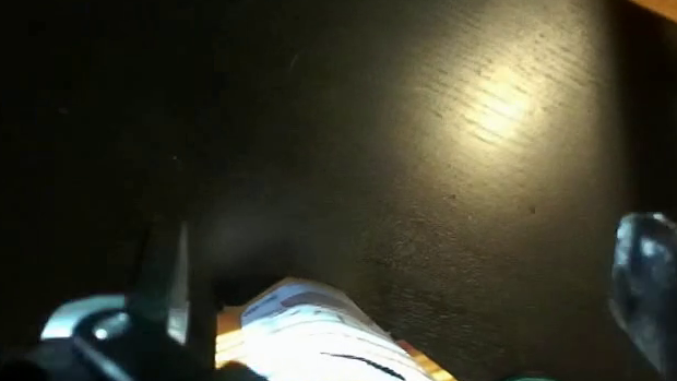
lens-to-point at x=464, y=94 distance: 0.55 meters.
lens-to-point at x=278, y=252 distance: 0.54 meters.
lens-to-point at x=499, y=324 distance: 0.57 meters.
